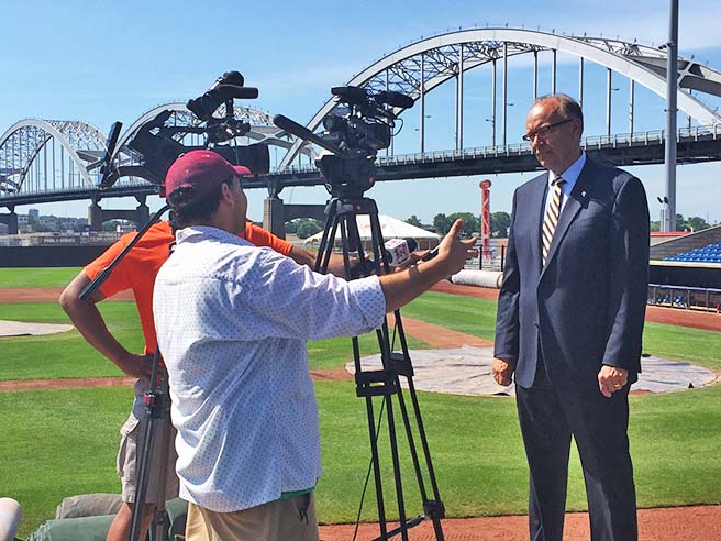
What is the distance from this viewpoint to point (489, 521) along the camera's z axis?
5438 mm

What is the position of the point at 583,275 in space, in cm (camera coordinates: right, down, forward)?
(92, 2, 347)

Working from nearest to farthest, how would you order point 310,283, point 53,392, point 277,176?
point 310,283
point 53,392
point 277,176

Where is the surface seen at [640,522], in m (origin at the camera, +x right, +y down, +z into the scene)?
(1.78, 1.60, 5.35)

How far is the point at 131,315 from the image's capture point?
21.6 metres

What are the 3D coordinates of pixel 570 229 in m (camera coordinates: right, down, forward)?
(0.88, -0.17, 3.52)

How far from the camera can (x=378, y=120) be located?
3663 mm

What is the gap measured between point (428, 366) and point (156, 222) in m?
8.98

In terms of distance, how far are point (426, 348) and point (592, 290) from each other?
38.6ft

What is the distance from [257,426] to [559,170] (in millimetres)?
1906

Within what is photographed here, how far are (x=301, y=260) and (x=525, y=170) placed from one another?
6307 centimetres

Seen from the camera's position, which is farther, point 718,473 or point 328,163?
point 718,473

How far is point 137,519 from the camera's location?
2.97 m

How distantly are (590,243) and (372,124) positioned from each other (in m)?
1.03

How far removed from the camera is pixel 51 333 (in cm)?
1739

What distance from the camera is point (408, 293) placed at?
2.52 m

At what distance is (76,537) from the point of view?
411 centimetres

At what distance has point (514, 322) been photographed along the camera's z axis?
384cm

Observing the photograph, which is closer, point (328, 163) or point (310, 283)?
point (310, 283)

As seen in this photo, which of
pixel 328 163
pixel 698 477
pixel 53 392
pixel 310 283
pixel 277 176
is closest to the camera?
pixel 310 283

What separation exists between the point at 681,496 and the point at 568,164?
3339mm

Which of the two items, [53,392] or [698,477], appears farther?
[53,392]

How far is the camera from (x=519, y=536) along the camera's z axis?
5173 millimetres
